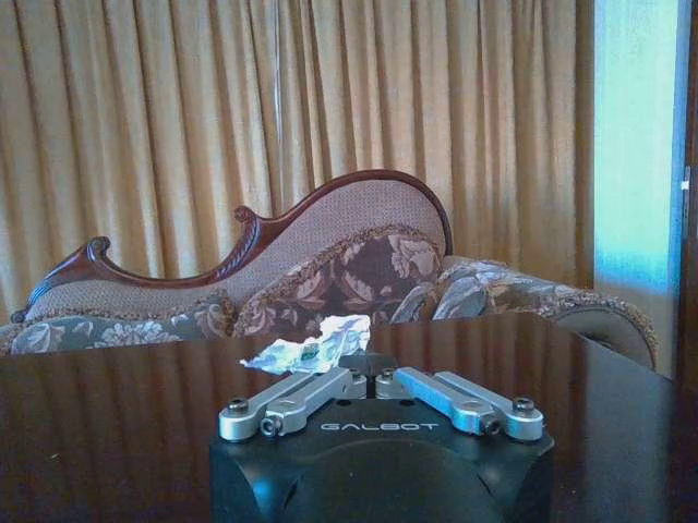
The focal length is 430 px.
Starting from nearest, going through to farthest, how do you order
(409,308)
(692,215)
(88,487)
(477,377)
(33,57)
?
(88,487) < (477,377) < (409,308) < (692,215) < (33,57)

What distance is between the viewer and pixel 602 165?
5.977ft

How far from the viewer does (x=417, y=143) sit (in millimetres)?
2224

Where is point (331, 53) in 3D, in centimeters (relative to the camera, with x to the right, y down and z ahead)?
(-6.3, -105.4, 212.2)

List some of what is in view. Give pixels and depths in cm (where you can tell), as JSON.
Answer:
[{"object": "tabletop", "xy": [109, 436], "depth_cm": 30.9}, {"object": "scrap", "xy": [310, 348]}]

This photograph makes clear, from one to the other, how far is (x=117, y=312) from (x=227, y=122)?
1095 mm

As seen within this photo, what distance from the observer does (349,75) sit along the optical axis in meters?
2.158

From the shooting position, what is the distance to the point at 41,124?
203.7 cm

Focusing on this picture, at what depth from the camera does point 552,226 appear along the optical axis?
2.311m

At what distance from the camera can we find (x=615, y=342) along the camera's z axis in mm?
872

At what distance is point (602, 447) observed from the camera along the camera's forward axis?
0.265 metres

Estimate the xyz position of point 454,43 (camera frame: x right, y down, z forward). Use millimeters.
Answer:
(567, -1138, 2172)

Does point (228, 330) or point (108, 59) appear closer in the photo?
point (228, 330)

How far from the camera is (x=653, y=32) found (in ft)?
4.895

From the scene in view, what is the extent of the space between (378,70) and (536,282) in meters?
1.548

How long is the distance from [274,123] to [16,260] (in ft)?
4.781

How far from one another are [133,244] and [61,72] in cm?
87.1

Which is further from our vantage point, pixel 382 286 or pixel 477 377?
pixel 382 286
